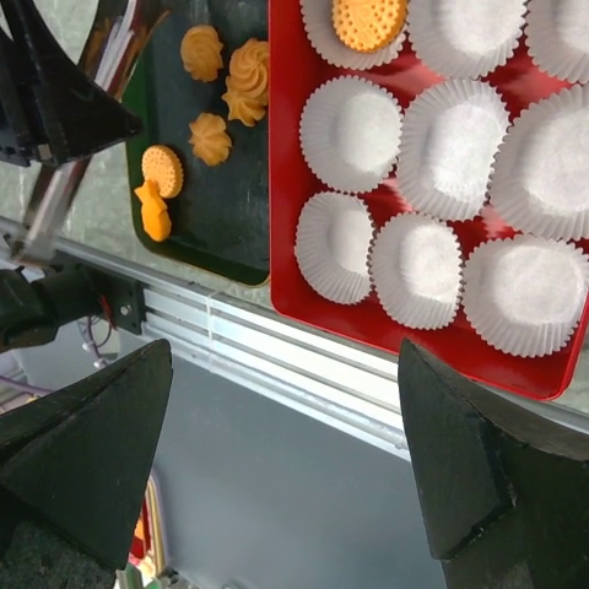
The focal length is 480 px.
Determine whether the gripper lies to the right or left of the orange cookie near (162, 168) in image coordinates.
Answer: Right.
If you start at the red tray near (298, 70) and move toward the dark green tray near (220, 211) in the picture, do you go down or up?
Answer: Down.
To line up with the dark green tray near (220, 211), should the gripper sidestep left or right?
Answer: Left.
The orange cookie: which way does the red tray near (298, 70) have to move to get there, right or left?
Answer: Left.
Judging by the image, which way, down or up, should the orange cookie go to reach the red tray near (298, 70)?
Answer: Up.
